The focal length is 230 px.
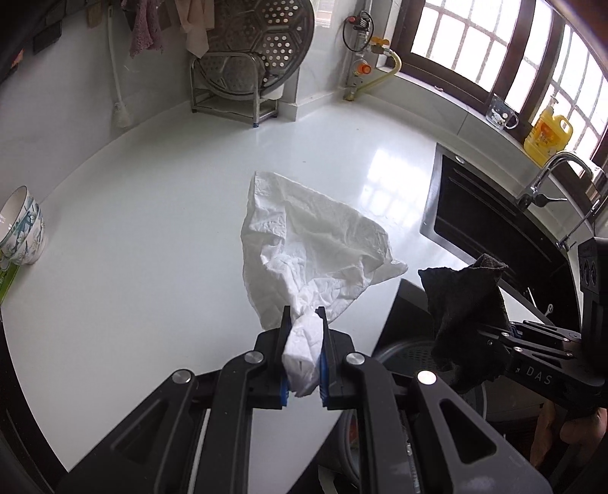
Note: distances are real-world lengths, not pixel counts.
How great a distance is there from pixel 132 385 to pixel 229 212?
0.240m

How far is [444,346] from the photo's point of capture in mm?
159

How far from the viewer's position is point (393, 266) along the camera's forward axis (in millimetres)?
139

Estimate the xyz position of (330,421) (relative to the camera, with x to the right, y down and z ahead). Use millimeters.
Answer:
(25, 153, 172)

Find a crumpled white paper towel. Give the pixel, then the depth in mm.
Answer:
(311, 243), 143 mm

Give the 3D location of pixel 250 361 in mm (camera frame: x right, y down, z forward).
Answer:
(-19, 38, 74)

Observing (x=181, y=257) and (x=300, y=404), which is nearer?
(x=300, y=404)

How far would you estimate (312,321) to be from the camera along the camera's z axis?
0.092m

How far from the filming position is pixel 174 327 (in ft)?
0.660

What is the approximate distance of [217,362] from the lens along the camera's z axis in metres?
0.190

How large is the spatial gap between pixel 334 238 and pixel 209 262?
165 mm

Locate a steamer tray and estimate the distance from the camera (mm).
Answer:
(247, 72), 347 mm

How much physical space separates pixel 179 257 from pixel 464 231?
771mm

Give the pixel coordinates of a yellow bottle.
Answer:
(547,133)

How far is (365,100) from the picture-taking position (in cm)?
61.3

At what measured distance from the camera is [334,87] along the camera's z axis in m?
0.558

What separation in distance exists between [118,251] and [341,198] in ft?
1.063

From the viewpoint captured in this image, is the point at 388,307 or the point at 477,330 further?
the point at 388,307

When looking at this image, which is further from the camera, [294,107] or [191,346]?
[294,107]

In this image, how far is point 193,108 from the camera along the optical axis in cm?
45.9

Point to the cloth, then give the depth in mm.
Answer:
[464, 304], 148 mm

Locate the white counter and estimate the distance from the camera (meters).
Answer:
(151,228), 0.262 meters

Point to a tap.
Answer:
(540, 176)
